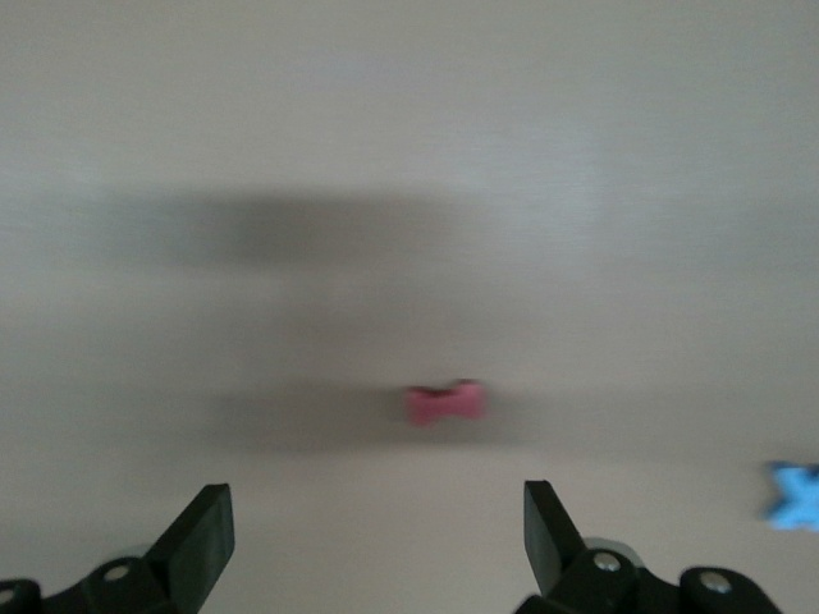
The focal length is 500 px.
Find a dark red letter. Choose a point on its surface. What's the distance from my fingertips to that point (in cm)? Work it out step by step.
Where the fingertips would meet: pixel (380, 489), depth ≈ 16.4 cm
Dark red letter: pixel (445, 402), depth ≈ 22.7 cm
Ahead = object depth − fingertip depth = 22.7 − 16.4 = 6.3 cm
Right of the fingertips ≈ 2.6 cm
Down from the fingertips ≈ -1.7 cm
Total distance = √(ahead² + right² + down²) = √(6.3² + 2.6² + (-1.7)²) = 7.0 cm
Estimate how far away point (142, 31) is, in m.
0.201
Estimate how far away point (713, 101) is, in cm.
19.7
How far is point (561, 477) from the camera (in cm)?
23.3
